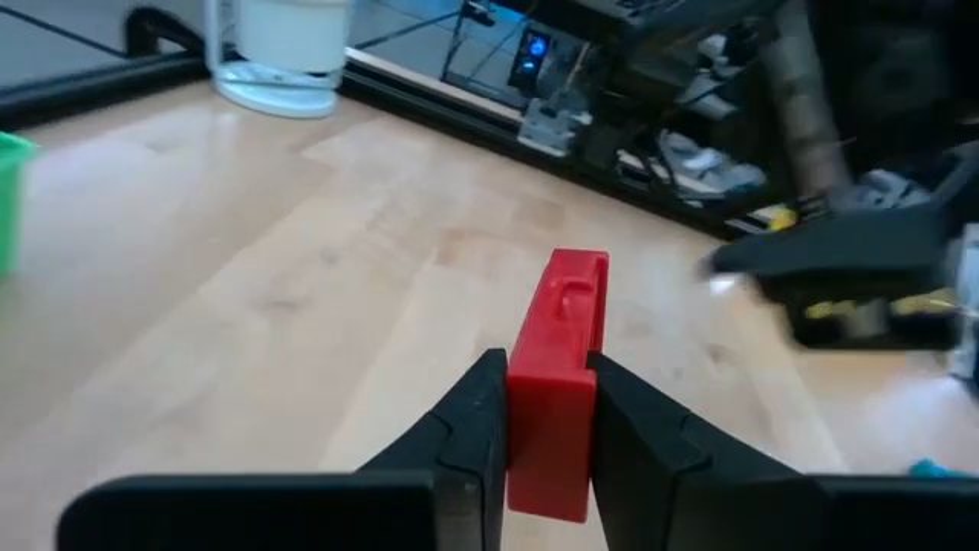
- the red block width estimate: 0.6 in.
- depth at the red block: 3.4 in.
